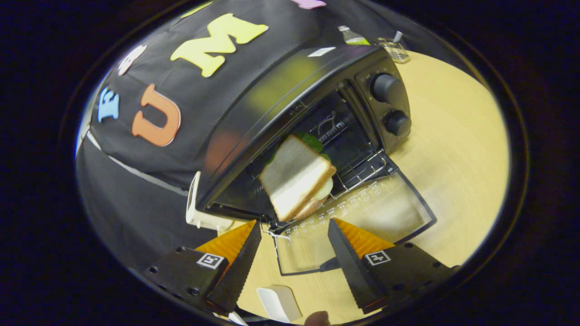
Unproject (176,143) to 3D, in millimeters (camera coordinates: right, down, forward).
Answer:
(-567, -119, 519)

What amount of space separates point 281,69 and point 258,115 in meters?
0.146

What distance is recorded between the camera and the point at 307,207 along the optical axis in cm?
17.0

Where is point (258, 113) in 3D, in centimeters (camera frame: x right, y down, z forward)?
(-3.7, -6.2, 14.2)

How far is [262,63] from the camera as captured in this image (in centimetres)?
40.7

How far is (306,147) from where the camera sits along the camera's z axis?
19.0 centimetres

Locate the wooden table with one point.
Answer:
[453, 149]

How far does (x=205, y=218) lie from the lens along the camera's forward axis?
358 millimetres

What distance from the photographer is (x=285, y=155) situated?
0.695 ft

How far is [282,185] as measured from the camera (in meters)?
0.189

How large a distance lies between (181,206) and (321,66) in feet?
3.416

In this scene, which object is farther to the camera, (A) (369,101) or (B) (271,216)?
(B) (271,216)

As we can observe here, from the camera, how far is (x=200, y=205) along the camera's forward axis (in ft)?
0.553

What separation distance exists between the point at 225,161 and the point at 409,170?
0.253 m

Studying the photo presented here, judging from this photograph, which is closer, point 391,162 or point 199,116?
point 391,162

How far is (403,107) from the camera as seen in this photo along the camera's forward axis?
0.123m

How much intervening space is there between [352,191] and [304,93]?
19.2 centimetres

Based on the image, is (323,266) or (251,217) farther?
(251,217)
